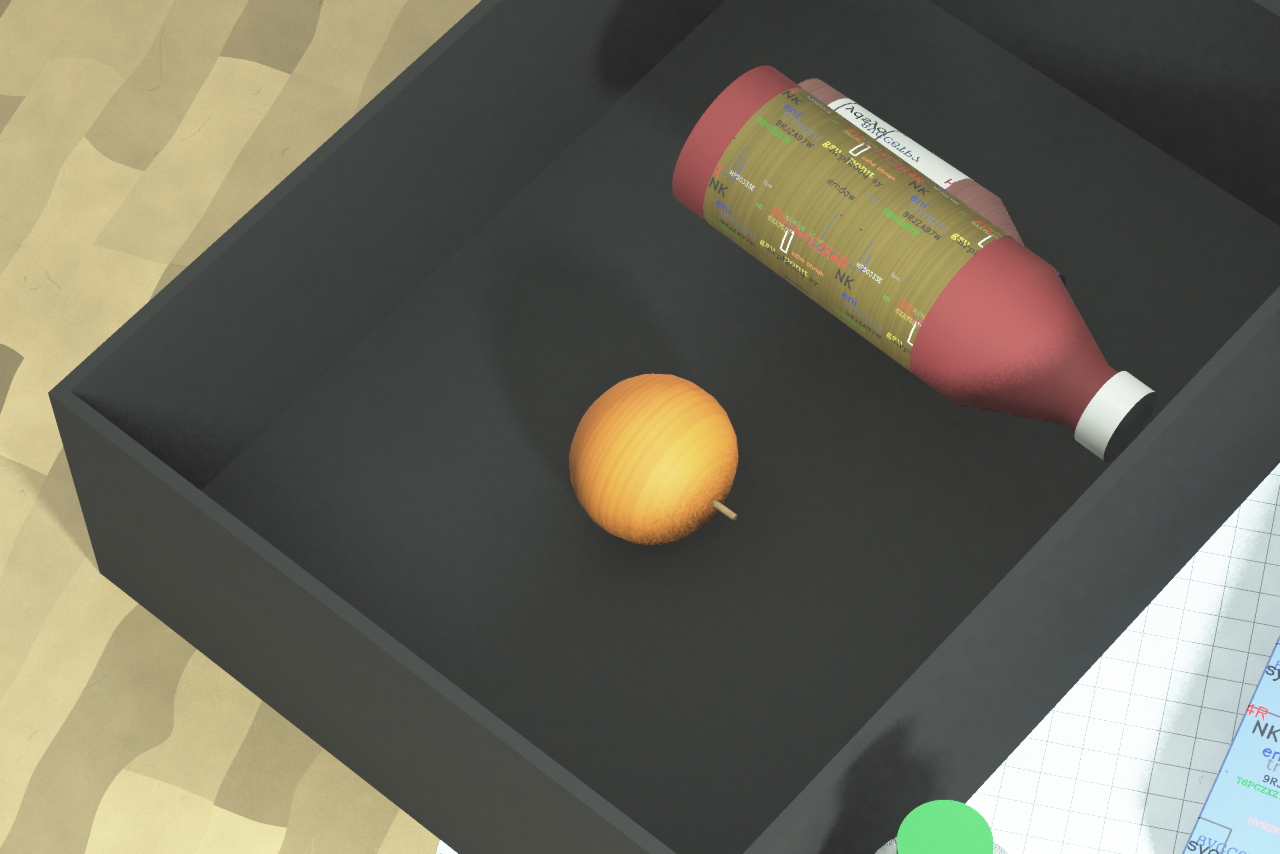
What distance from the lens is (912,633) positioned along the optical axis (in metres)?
1.511

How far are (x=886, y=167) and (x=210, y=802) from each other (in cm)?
32.8

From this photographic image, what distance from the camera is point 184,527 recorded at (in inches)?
56.62

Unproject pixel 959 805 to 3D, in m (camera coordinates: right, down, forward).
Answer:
(0.100, 0.118, 1.320)

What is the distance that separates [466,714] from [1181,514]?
0.917 feet

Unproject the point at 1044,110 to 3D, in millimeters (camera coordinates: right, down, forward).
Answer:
(156, -122, 1634)

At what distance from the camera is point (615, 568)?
1.531 m

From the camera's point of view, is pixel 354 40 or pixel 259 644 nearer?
pixel 259 644

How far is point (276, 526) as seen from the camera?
154.6 centimetres

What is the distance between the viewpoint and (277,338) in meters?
1.536

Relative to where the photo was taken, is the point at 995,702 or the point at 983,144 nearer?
the point at 995,702

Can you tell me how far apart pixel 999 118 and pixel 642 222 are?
5.71 inches

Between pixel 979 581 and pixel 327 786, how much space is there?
245mm

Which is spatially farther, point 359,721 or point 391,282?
point 391,282

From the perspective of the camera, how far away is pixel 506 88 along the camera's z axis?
5.140 feet

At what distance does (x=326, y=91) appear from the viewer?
5.438ft

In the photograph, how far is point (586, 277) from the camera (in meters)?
1.601

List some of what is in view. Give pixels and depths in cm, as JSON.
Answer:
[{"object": "bottle", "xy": [902, 261], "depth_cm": 148.6}]
